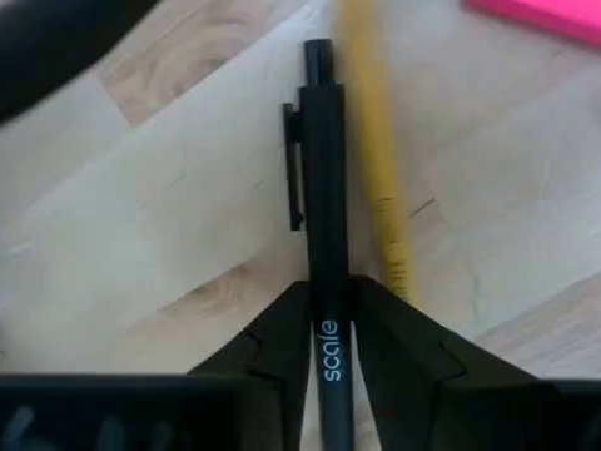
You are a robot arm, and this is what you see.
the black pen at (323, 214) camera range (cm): 9
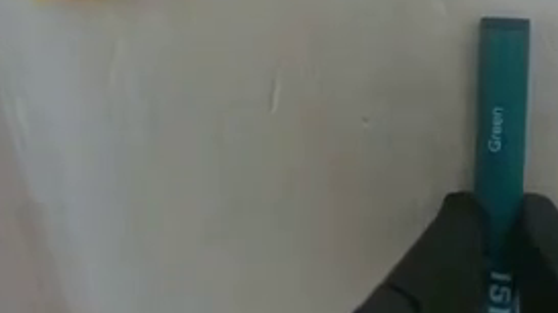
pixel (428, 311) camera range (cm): 7
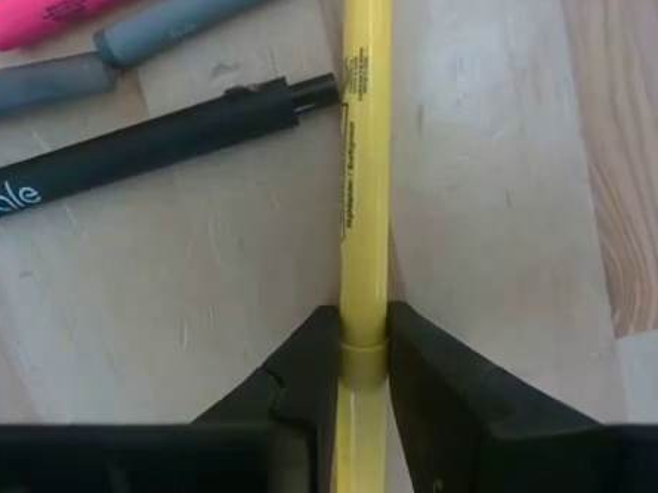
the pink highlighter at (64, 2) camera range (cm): 8
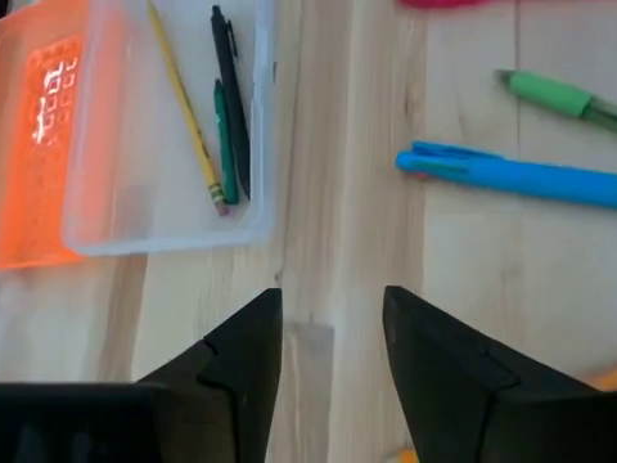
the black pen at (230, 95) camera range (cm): 27
